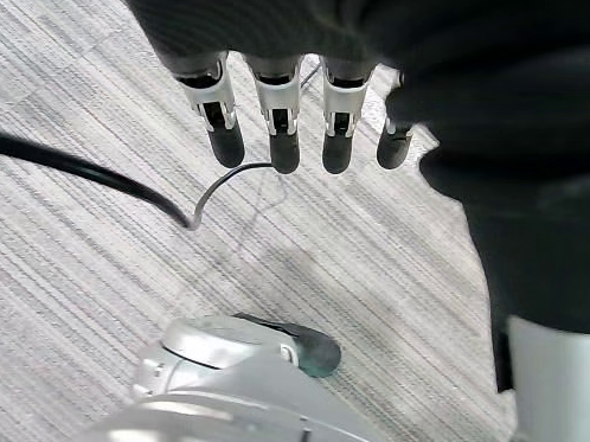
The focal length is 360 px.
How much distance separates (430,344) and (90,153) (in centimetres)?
60.8

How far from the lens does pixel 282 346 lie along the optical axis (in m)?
0.347

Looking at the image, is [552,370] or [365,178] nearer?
[552,370]

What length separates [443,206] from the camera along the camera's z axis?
2.075 feet

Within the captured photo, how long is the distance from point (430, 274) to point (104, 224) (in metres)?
0.519

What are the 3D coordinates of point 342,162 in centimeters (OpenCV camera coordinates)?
(2.4, -2.9, 17.5)

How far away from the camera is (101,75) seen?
22.88 inches

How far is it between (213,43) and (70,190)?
1.808 feet

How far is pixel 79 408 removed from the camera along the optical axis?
0.489 metres

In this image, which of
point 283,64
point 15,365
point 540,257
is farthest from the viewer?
point 15,365

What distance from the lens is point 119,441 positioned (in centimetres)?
13.2

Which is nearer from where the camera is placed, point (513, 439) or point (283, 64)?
point (283, 64)

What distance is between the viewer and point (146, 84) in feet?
1.935

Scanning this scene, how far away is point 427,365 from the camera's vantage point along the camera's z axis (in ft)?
1.856

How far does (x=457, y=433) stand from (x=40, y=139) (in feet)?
2.545

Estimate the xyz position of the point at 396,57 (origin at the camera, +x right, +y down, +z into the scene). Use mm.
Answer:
(16, -26, 56)

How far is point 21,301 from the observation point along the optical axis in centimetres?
50.3

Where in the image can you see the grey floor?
(49,286)
